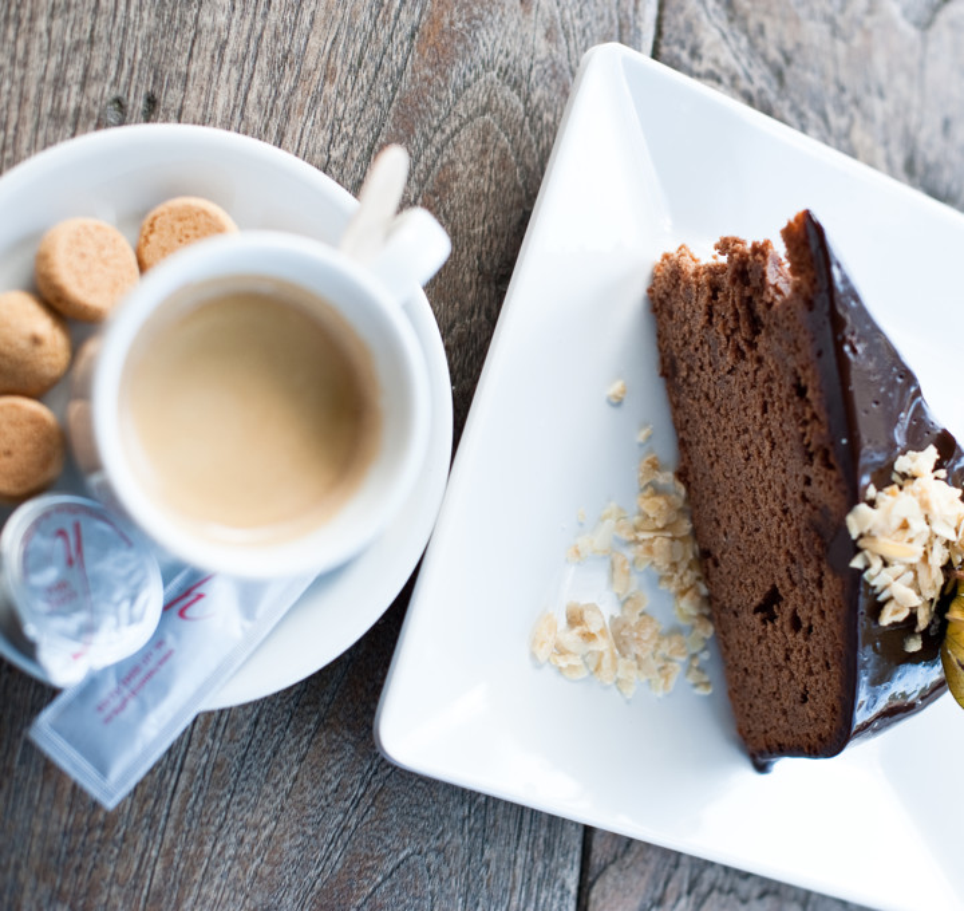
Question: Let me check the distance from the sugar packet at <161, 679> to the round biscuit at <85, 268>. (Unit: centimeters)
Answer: 9.8

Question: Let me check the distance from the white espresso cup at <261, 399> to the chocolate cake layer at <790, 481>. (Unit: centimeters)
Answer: 14.9

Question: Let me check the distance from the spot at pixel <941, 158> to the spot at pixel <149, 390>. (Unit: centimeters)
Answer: 29.0

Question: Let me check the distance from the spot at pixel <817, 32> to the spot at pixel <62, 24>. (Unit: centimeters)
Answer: 23.4

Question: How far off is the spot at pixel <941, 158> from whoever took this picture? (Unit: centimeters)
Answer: 46.2

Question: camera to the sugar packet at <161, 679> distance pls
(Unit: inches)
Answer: 12.9

